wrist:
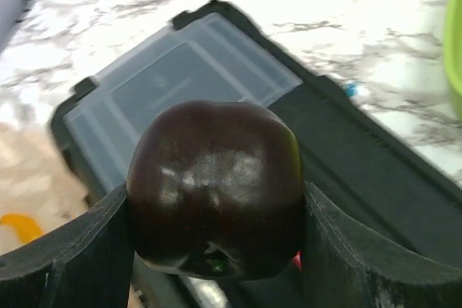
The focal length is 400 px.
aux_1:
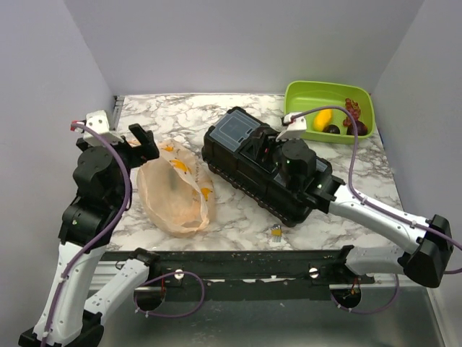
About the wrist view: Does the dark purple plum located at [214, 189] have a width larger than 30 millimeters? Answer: Yep.
